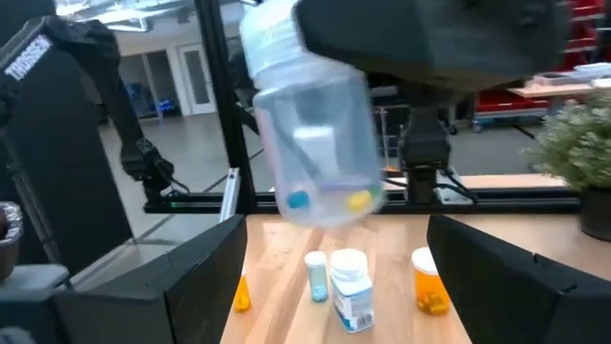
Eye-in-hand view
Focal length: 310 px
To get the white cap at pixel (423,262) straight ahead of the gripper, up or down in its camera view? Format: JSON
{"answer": "down"}
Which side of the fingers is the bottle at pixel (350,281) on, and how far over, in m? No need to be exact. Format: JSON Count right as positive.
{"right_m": 0.04}
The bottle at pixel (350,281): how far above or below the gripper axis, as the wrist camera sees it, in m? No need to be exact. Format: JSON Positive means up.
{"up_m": -0.17}
